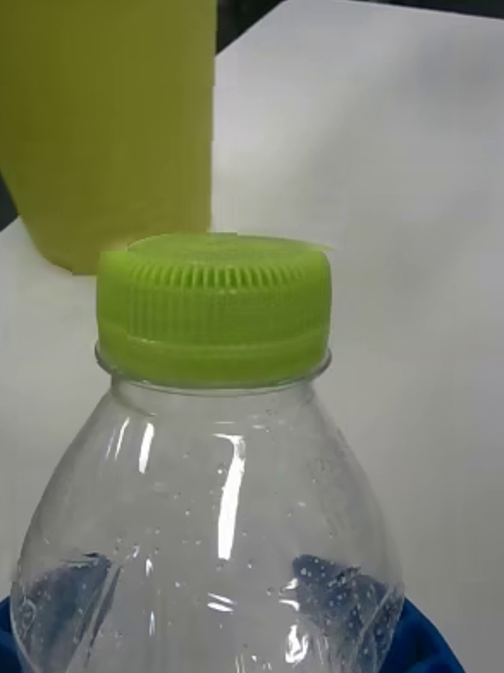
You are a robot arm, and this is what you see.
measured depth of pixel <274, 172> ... 62.8 centimetres.
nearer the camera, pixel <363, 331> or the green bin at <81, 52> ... The green bin at <81, 52>.
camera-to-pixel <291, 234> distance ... 56.3 centimetres.
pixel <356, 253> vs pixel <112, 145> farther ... Pixel <356, 253>.
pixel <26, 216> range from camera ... 51.9 centimetres.
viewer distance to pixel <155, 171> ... 47.5 centimetres.
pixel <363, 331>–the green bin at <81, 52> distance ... 25.5 centimetres.
